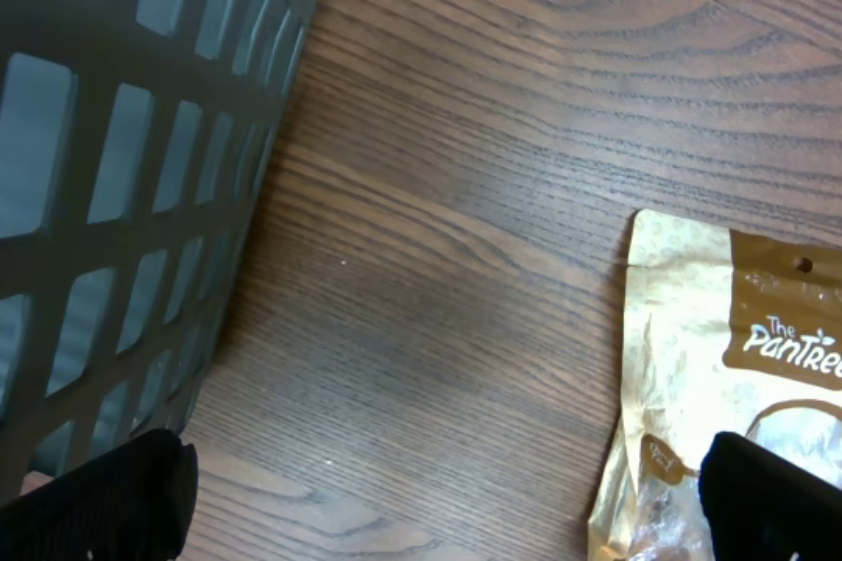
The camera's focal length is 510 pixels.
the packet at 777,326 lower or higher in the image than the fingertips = higher
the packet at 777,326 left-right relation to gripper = right
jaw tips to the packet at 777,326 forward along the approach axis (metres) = 0.125
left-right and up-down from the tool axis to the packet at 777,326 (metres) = right: 0.157, down: 0.046
